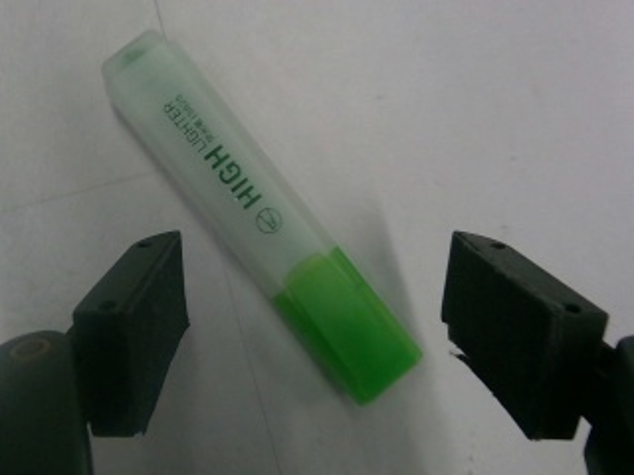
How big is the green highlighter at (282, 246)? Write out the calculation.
Physical size ≈ 11.7 cm
Endpoints: (124, 47), (391, 383)
Apparent size = √((391 - 124)² + (383 - 47)²) = 429 px
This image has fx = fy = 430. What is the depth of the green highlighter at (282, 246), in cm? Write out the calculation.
Distance = focal length × physical size / apparent size = 430 × 11.7 / 429 = 11.7 cm
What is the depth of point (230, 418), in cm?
12.8
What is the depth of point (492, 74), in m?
0.13
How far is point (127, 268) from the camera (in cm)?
8.2
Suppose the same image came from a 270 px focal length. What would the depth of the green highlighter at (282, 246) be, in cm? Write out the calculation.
Distance = focal length × physical size / apparent size = 270 × 11.7 / 429 = 7.4 cm
